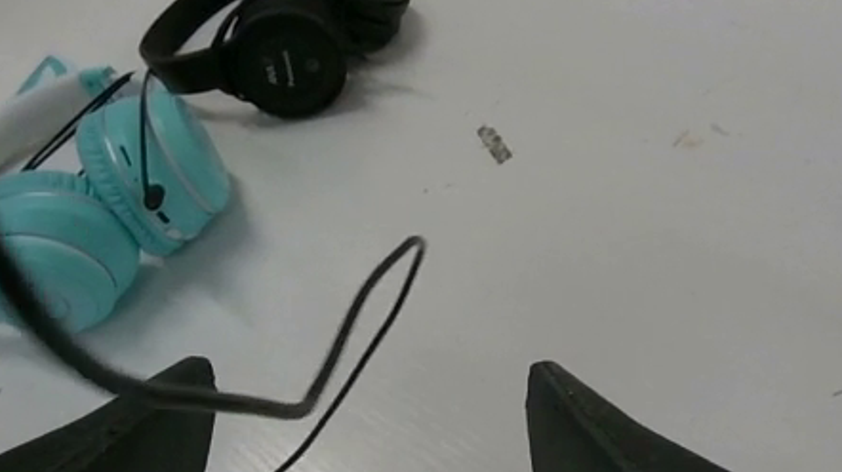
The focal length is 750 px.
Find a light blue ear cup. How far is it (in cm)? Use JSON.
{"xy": [181, 158], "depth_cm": 35.8}
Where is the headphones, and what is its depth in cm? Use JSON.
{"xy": [279, 50], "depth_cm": 41.4}
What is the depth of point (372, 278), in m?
0.37
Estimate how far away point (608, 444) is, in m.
0.10
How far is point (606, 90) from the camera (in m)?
0.41
